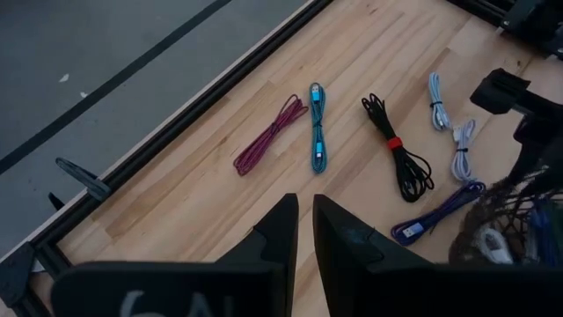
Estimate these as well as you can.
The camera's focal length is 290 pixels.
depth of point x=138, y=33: 172.8 cm
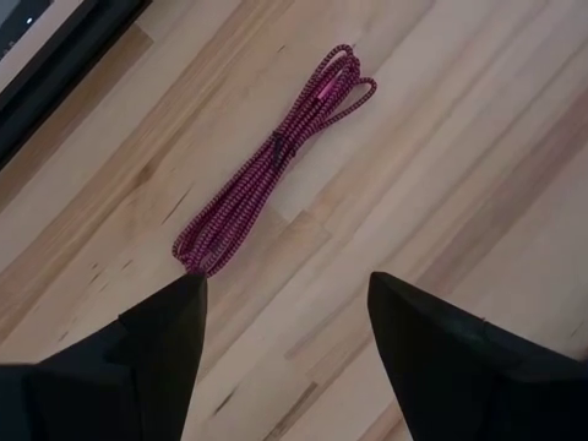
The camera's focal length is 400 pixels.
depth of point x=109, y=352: 6.0 cm
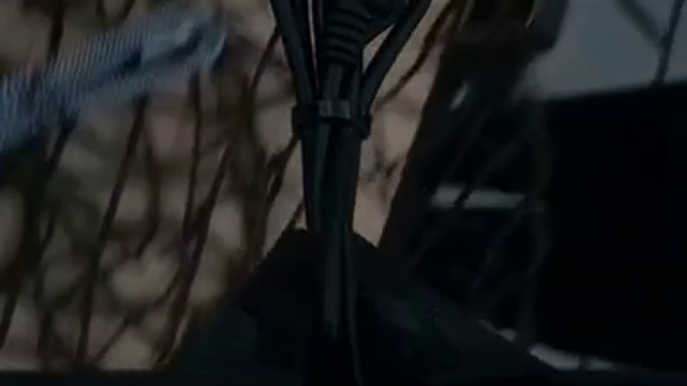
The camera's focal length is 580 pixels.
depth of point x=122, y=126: 22.5 cm
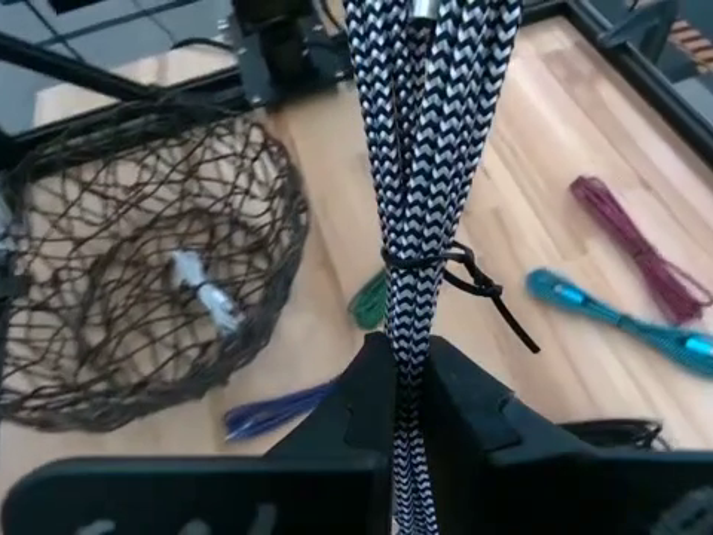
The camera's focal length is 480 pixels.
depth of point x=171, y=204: 54.1 cm
